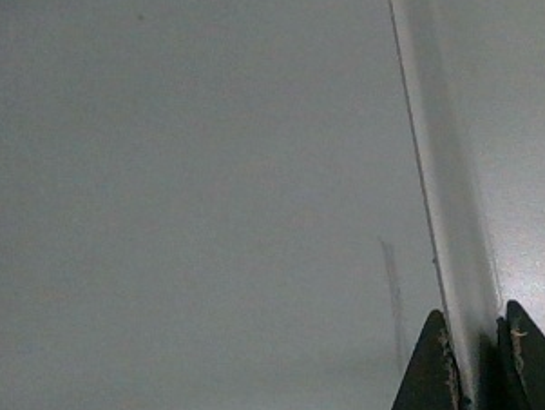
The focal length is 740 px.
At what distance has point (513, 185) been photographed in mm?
103

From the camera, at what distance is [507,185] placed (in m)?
0.10

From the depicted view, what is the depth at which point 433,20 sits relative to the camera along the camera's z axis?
0.12 meters

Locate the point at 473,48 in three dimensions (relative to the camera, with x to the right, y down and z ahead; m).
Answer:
(0.032, -0.026, 0.115)

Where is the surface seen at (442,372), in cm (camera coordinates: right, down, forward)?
(1.9, 1.8, 8.0)

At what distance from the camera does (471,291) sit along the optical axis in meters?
0.09

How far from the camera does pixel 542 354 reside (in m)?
0.08

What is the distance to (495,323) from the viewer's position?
0.289ft

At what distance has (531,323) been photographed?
0.272 feet

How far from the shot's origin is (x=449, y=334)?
85 mm

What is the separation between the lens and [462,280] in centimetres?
9.0
